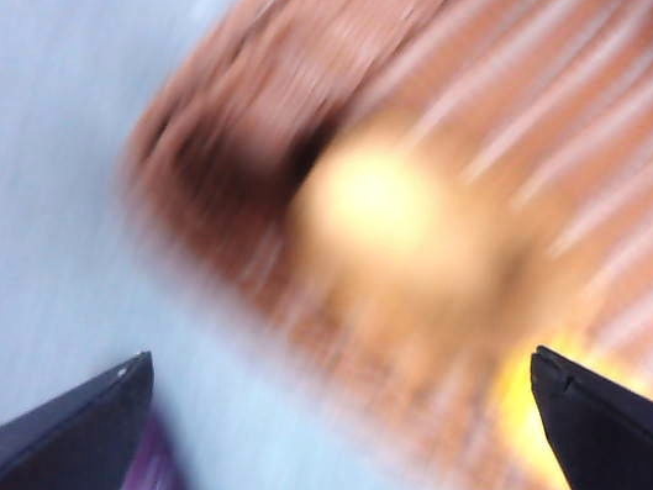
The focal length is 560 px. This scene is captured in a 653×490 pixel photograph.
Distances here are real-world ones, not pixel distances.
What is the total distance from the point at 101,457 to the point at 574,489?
2.98 inches

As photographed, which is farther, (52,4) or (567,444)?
(52,4)

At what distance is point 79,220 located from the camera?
1.144 feet

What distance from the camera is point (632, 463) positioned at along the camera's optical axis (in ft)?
0.265

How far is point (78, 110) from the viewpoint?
14.16 inches

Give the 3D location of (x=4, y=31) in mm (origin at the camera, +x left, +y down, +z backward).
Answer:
(204, -136, -366)

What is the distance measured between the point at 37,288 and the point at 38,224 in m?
0.039

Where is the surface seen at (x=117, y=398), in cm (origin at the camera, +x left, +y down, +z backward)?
(3.6, 2.7, -9.8)

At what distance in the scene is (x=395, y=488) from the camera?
0.333 metres

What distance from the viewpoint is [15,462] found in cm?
7.0

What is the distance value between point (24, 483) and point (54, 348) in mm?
294

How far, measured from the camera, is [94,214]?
1.147 feet

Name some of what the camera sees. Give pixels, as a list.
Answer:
- potato [372,204]

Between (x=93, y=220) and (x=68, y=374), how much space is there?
93 mm

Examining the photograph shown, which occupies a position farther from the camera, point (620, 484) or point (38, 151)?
point (38, 151)

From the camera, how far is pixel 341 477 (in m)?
0.333

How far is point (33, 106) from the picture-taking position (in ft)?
1.176

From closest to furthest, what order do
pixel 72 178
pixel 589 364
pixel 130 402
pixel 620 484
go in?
1. pixel 620 484
2. pixel 130 402
3. pixel 589 364
4. pixel 72 178
